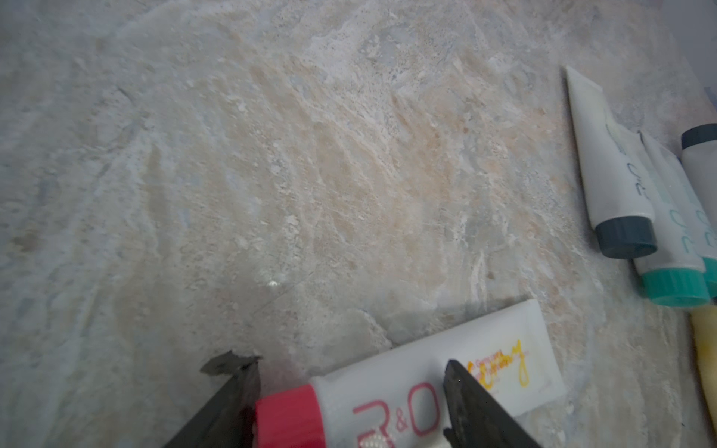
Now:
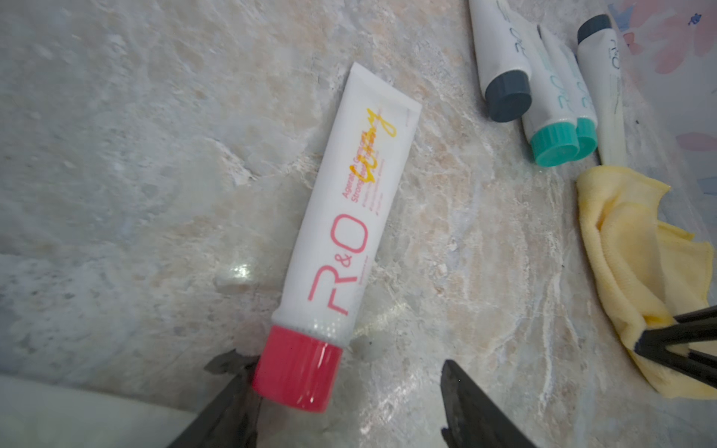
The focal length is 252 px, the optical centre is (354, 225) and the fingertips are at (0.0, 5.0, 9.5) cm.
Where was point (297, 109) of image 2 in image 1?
[427, 268]
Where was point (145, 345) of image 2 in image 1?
out of view
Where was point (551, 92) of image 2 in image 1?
[673, 232]
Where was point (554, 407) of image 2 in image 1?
out of view
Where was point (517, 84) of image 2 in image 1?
[641, 233]
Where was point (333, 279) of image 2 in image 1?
out of view
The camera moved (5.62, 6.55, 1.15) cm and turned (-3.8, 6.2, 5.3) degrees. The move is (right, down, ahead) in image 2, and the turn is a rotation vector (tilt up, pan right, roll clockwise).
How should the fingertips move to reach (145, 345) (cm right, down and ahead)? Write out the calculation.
In image 1: out of view, so can't triangulate
Depth ≈ 8.6 cm
Right of the camera ≈ -7.2 cm
Down from the camera ≈ 3.9 cm
Offset = (right, down, depth) − fingertips = (-7.2, 3.9, 8.6) − (0.0, 5.0, 9.5) = (-7.2, -1.1, -0.9) cm
Between the fingers? no
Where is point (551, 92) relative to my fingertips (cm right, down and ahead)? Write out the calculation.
In image 1: (673, 232)
Lens distortion: small, but non-square pixels can throw off triangulation
Depth ≈ 18.9 cm
Right of the camera ≈ 14.9 cm
Down from the camera ≈ -9.4 cm
Offset = (right, down, depth) − fingertips = (14.9, -9.4, 18.9) − (0.0, 5.0, 9.5) = (14.9, -14.4, 9.4) cm
Between the fingers? no
